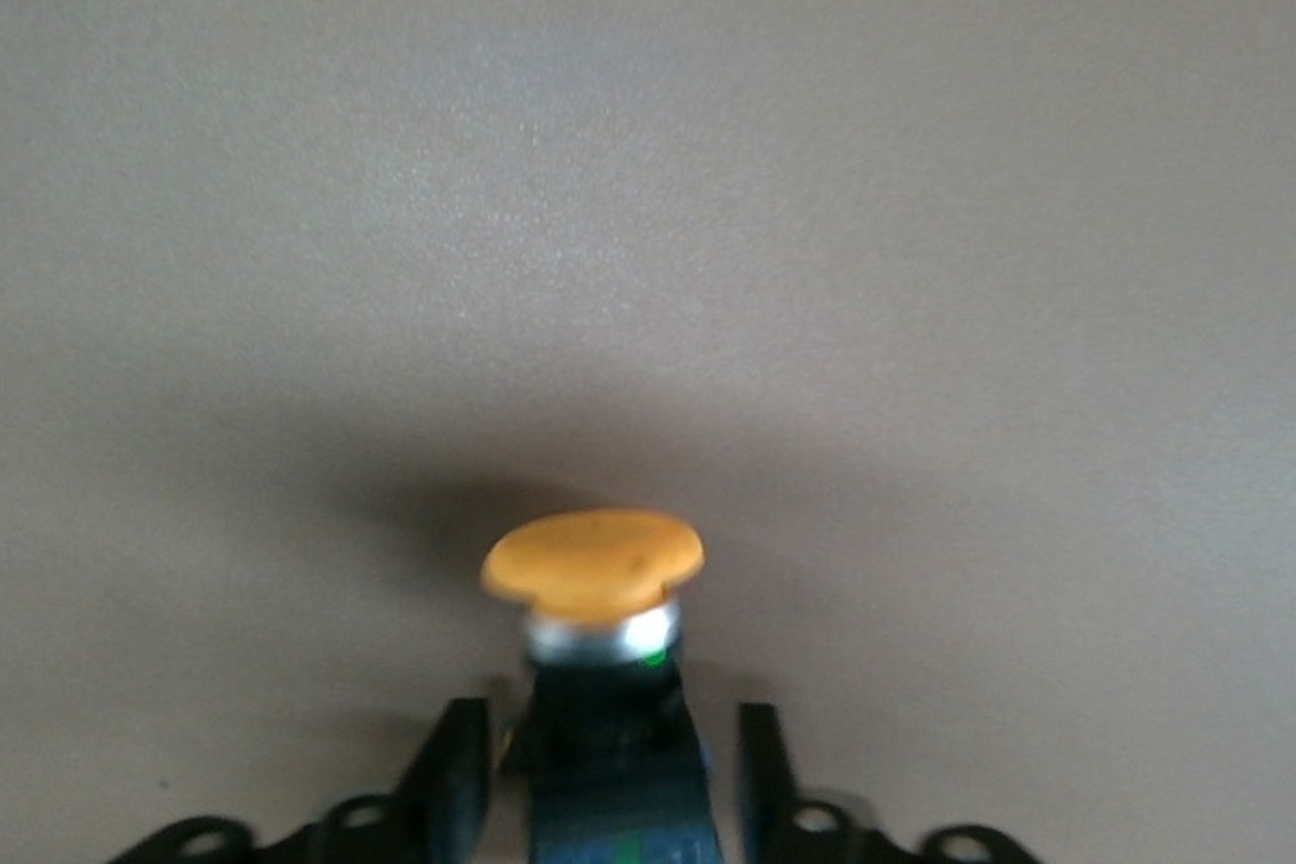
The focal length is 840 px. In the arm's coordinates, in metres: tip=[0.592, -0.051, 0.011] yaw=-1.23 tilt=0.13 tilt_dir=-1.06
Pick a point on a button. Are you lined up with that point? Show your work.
Button: at (592, 555)
Going straight down, the gripper lands at: (616, 750)
Offset right in the image: about -0.004 m
Offset up in the image: about 0.042 m
Image right, in the arm's axes = (cos(yaw), sin(yaw)) = (cos(-1.23), sin(-1.23)) = (0.334, -0.942)
Image up, in the arm's axes = (-sin(yaw), cos(yaw)) = (0.942, 0.334)
Move = offset right * image right + offset up * image up = -0.004 * (0.334, -0.942) + 0.042 * (0.942, 0.334) = (0.038, 0.018) m
Goal = tip + move = (0.592, -0.051) + (0.038, 0.018) = (0.630, -0.033) m
Length of the move = sqrt(0.038^2 + 0.018^2) = 0.042 m
Lined up (within 0.02 m)? 0.042 >= 0.02, so no
